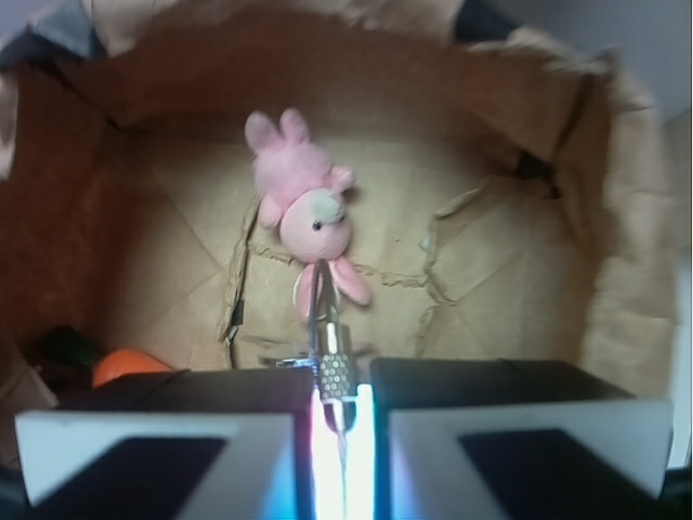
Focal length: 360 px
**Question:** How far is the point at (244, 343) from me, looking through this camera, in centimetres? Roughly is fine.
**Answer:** ~19 centimetres

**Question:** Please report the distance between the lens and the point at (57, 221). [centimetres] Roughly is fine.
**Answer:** ~18 centimetres

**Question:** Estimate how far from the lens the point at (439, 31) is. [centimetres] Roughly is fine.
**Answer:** ~11 centimetres

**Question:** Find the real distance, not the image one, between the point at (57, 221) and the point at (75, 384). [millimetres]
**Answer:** ~83 millimetres

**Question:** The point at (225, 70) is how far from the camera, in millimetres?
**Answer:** ~179 millimetres

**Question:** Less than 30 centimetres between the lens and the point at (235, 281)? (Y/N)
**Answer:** Y

